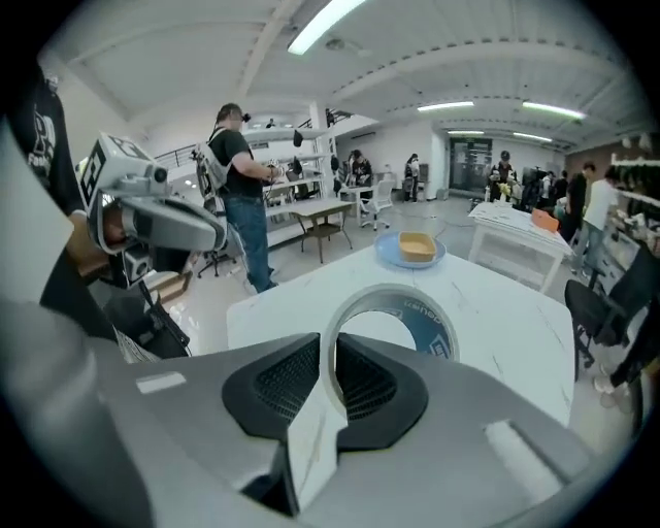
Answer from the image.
(1) Tell me which of point x=404, y=342 and point x=446, y=242 is more distant from the lens.
Solution: It would be point x=446, y=242.
(2) What's the camera depth reading for point x=364, y=255?
Solution: 21.7 inches or so.
(3) Depth ordering question: point x=241, y=283 in front of point x=471, y=305 relative to the camera?
Solution: No.
(4) Estimate the camera's range to point x=316, y=189.
Solution: Roughly 138.6 inches from the viewpoint.
(5) Find the distance between point x=201, y=227 and the camera.
Solution: It's 4.3 inches away.
(6) Give an estimate of the distance between point x=471, y=305 and point x=364, y=255.
Solution: About 14.2 inches.
